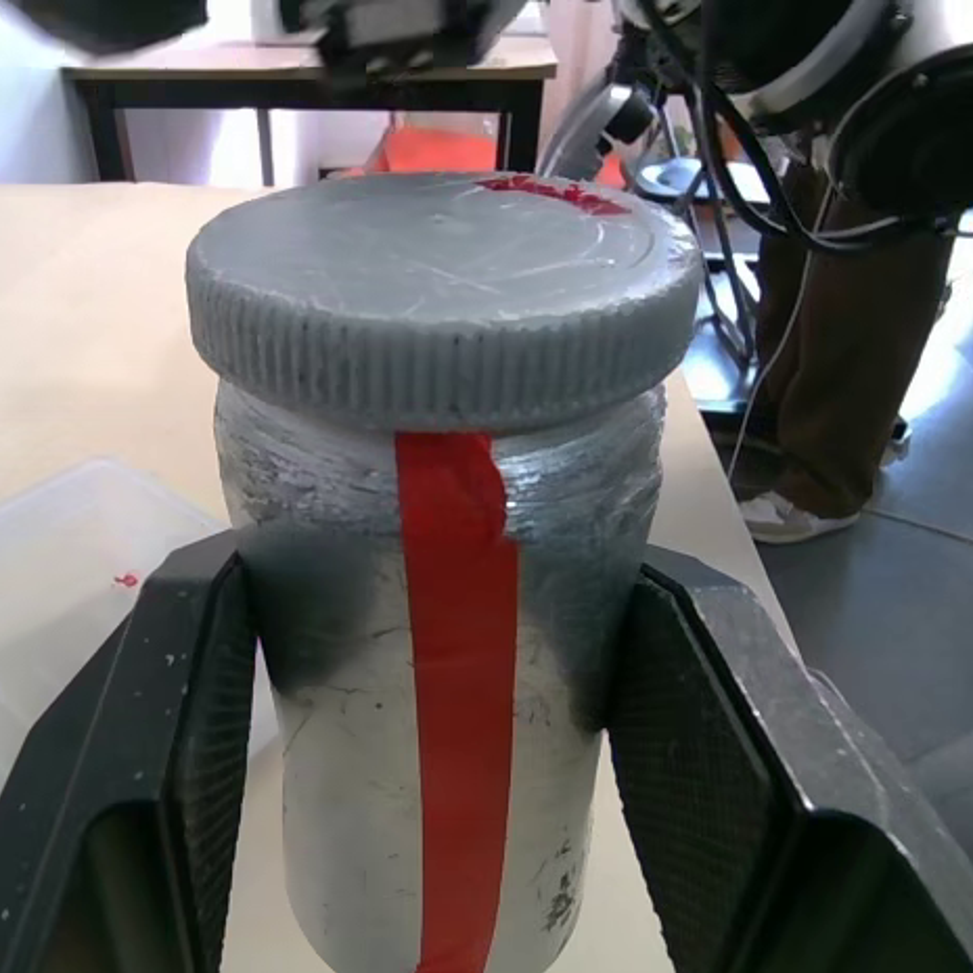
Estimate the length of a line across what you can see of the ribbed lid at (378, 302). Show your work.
Real size ≈ 4.2 cm
Endpoints: (191, 302), (695, 302)
Apparent size = 695 - 191 = 504 px
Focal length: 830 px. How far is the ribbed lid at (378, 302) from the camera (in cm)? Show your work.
Depth = focal length * real size / apparent size = 830 * 4.2 / 504 = 6.9 cm
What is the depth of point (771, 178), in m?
0.306
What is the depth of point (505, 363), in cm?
6.1
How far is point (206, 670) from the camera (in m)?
0.070
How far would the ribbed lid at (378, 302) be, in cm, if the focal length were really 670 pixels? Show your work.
Depth = focal length * real size / apparent size = 670 * 4.2 / 504 = 5.6 cm
